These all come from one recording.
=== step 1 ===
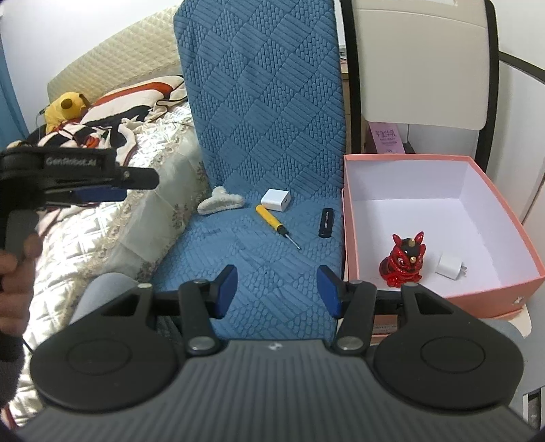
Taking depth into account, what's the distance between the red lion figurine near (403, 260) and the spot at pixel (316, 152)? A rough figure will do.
30 cm

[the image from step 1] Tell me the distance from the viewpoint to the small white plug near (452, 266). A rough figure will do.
Roughly 34 cm.

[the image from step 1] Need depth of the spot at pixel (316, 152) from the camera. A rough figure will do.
I'd estimate 54 cm.

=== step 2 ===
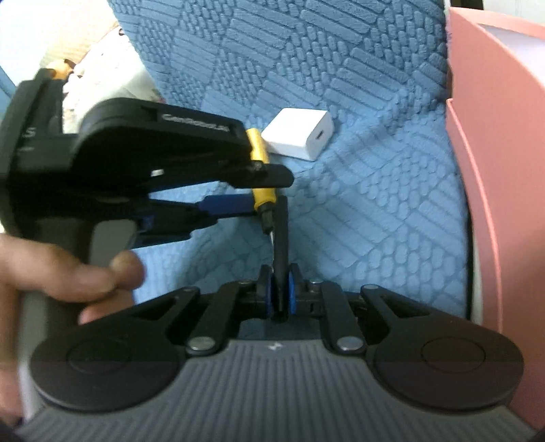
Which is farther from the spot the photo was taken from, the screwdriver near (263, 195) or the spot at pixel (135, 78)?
The spot at pixel (135, 78) is the farther one.

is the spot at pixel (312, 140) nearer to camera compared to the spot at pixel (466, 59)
nope

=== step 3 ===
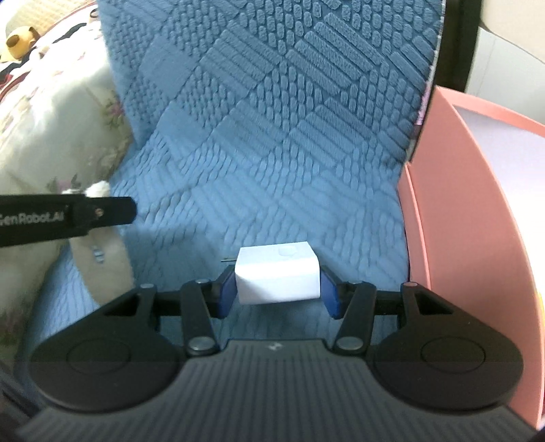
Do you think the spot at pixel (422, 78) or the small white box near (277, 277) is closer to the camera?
The closer one is the small white box near (277, 277).

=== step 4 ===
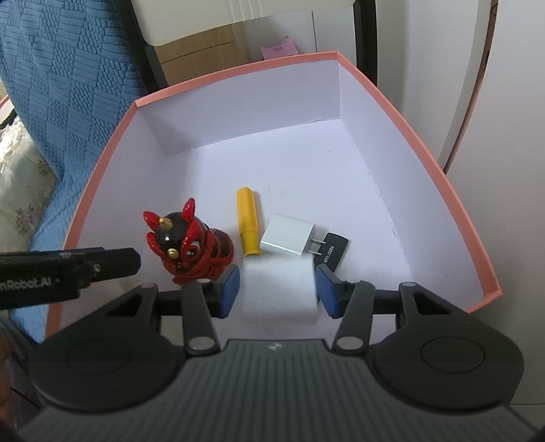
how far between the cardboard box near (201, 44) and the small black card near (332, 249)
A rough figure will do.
Around 74 cm, point to point.

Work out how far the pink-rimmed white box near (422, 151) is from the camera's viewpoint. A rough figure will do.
The pink-rimmed white box near (422, 151) sits about 16 cm away.

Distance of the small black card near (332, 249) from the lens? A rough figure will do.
Approximately 23 cm.

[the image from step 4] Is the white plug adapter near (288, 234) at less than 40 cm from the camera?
yep

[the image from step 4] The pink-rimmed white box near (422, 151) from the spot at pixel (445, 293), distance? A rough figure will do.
roughly 10 cm

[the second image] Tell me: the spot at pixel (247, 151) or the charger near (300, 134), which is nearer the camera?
The spot at pixel (247, 151) is in front.

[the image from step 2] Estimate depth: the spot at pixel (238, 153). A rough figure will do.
13 cm from the camera.

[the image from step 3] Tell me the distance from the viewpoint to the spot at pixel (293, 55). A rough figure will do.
I'd say 20 cm.

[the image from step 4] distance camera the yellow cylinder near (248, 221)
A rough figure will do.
26 cm, roughly.

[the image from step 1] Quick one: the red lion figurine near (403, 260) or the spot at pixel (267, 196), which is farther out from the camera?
Probably the spot at pixel (267, 196).

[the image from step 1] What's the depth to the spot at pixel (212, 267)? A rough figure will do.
Somewhere near 47 cm.

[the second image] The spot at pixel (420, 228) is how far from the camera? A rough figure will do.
The camera is 15 cm from the spot at pixel (420, 228).

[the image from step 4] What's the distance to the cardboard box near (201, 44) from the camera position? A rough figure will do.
The cardboard box near (201, 44) sits about 64 cm away.

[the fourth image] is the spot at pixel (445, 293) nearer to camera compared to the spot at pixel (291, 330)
yep

